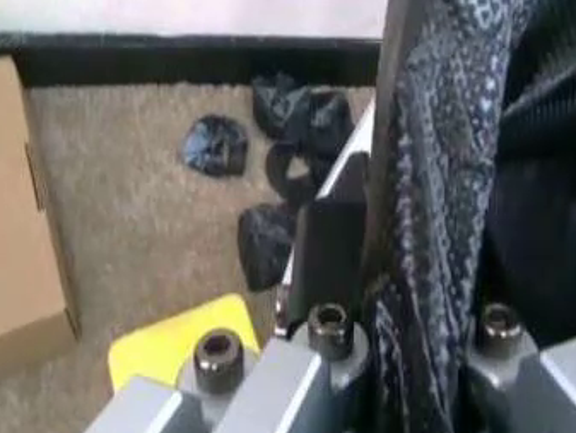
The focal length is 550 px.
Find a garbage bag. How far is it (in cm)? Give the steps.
Pixel: (216, 146)
Endpoints: (183, 146), (246, 146)
Size in the image = 246 - 183 = 63 px
Real size ~ 6.2 cm
Depth = focal length * real size / size in the image = 550 * 6.2 / 63 = 54.1 cm
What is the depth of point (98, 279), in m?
0.476
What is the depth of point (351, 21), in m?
0.564
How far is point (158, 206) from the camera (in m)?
0.515
